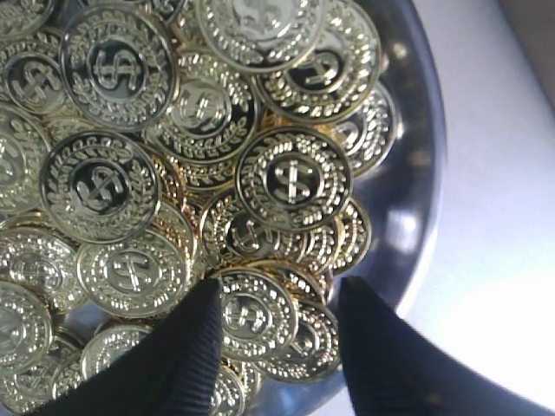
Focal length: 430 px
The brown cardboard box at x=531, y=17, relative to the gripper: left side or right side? right
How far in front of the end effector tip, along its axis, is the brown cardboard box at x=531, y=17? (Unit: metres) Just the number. 0.018
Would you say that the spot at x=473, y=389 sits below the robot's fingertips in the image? yes
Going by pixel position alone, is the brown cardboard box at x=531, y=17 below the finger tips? no
